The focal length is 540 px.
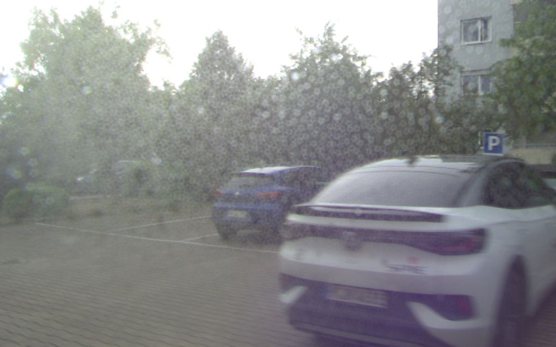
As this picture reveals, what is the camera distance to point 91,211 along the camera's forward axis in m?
16.0

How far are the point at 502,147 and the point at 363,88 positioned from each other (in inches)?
461

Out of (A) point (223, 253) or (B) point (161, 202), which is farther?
(B) point (161, 202)

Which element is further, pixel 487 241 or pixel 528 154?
pixel 528 154

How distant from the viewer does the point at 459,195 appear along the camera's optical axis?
3.78 metres

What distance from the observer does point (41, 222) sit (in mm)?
14168

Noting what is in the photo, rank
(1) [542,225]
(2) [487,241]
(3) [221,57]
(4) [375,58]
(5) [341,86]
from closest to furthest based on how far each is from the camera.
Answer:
(2) [487,241]
(1) [542,225]
(5) [341,86]
(4) [375,58]
(3) [221,57]

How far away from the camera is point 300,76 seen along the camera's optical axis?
23.2m

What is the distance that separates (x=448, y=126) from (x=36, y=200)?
1083 centimetres

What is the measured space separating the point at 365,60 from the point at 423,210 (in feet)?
93.0

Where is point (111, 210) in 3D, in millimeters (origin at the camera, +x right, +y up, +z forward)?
(-4706, -1011, 16169)

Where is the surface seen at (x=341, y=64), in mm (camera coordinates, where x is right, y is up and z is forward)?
(2930, 4824, 24597)

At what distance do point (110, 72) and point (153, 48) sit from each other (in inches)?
63.0

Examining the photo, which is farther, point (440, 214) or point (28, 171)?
point (28, 171)

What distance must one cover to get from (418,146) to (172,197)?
8.60m

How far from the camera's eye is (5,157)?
16.5 meters

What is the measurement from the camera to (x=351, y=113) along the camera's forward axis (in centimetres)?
2618

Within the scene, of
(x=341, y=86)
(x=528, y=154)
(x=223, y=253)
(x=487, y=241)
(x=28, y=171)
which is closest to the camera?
(x=487, y=241)

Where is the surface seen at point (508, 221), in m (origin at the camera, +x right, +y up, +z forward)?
(1.76, -0.35, 3.97)

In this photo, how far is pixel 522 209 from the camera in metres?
4.40

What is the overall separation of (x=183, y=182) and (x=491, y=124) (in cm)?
1040

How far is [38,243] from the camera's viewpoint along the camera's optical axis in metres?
11.2

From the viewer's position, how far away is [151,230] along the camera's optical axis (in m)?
12.7
